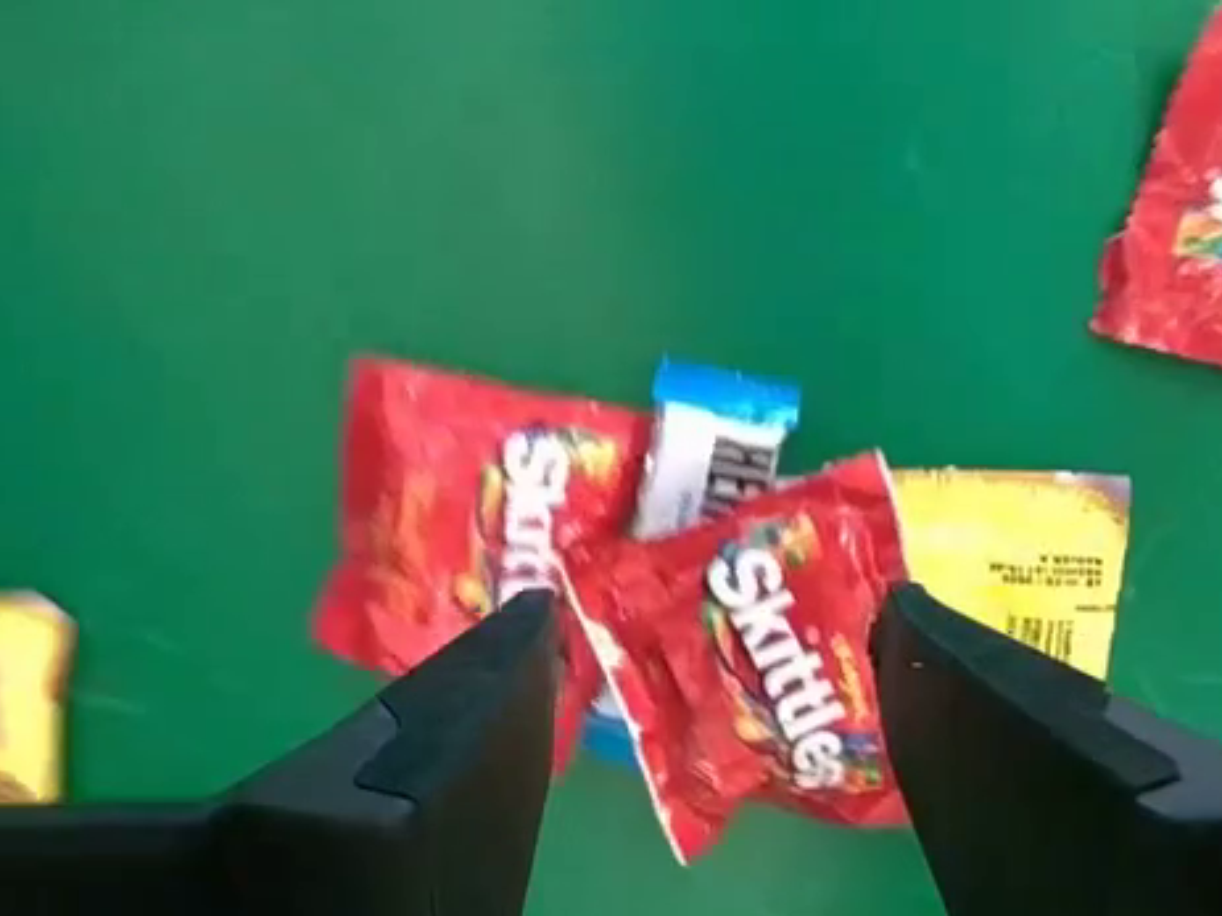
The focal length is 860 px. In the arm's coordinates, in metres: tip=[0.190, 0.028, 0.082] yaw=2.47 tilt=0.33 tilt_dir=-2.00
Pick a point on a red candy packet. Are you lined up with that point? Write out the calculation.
Red candy packet: at (729, 605)
Where the gripper would land: (722, 551)
Offset right in the picture ≈ 0.002 m
Offset up in the picture ≈ -0.012 m
Picture right, in the arm's axes = (cos(yaw), sin(yaw)) = (cos(2.47), sin(2.47)) = (-0.783, 0.622)
Picture up, in the arm's axes = (-sin(yaw), cos(yaw)) = (-0.622, -0.783)
Move = offset right × picture right + offset up × picture up = 0.002 × (-0.783, 0.622) + (-0.012) × (-0.622, -0.783) = (0.006, 0.011) m
Target = tip + move = (0.190, 0.028) + (0.006, 0.011) = (0.196, 0.039) m
Distance to move = √(0.006² + 0.011²) = 0.013 m
Lined up (within 0.02 m)? 0.013 < 0.02, so yes
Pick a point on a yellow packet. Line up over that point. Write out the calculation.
Yellow packet: at (1012, 531)
Where the gripper would land: (722, 551)
Offset right in the picture ≈ 0.066 m
Offset up in the picture ≈ 0.002 m
Picture right, in the arm's axes = (cos(yaw), sin(yaw)) = (cos(2.47), sin(2.47)) = (-0.783, 0.622)
Picture up, in the arm's axes = (-sin(yaw), cos(yaw)) = (-0.622, -0.783)
Move = offset right × picture right + offset up × picture up = 0.066 × (-0.783, 0.622) + 0.002 × (-0.622, -0.783) = (-0.053, 0.039) m
Target = tip + move = (0.190, 0.028) + (-0.053, 0.039) = (0.137, 0.067) m
Distance to move = √((-0.053)² + 0.039²) = 0.066 m
Lined up already (within 0.02 m)? 0.066 ≥ 0.02, so no
